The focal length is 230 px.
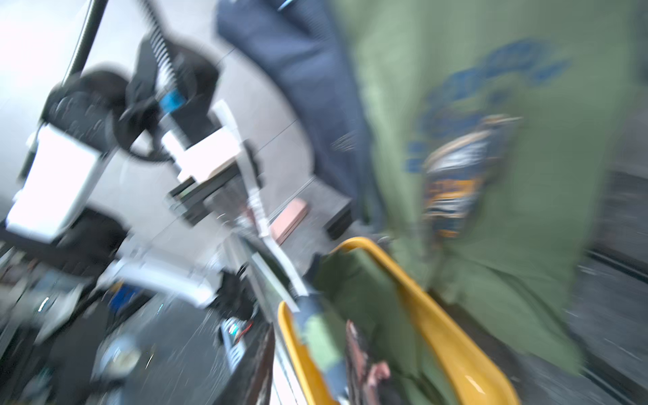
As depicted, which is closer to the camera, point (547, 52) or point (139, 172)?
point (547, 52)

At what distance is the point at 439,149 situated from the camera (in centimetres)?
25.1

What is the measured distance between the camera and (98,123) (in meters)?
0.231

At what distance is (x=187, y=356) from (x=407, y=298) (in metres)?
0.577

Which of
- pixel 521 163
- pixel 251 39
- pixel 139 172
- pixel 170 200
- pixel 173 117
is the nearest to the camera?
pixel 173 117

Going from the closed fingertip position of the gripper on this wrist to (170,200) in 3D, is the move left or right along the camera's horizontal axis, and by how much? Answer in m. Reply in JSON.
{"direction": "left", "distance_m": 0.134}

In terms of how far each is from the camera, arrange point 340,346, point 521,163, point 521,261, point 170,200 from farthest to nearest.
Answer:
1. point 521,261
2. point 521,163
3. point 170,200
4. point 340,346

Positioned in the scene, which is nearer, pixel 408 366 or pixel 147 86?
pixel 147 86

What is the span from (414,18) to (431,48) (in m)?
0.027

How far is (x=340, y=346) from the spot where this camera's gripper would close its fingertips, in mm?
90

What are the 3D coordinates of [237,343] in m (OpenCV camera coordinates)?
(-0.179, 0.313, 0.541)

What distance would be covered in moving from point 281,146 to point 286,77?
499 mm

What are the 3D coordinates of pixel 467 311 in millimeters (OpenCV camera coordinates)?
(271, 176, 394)

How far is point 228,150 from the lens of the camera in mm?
160

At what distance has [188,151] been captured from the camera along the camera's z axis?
14.9 cm

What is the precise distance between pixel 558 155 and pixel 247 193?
1.282ft

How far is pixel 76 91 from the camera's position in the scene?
0.215 meters

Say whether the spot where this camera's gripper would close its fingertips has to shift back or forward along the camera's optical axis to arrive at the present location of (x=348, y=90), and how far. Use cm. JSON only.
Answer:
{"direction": "forward", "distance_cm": 8.7}

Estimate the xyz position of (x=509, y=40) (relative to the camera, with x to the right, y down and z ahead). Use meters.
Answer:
(0.175, -0.135, 0.201)

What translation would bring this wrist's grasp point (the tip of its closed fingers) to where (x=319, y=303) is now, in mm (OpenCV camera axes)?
(5, 26, 90)

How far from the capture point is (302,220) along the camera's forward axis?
71.5cm

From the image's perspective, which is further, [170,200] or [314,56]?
[314,56]

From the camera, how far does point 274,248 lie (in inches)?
8.54

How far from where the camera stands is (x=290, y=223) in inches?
27.45

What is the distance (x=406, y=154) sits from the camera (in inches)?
8.33

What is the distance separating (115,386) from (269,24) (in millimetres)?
898

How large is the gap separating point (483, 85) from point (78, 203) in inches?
19.25
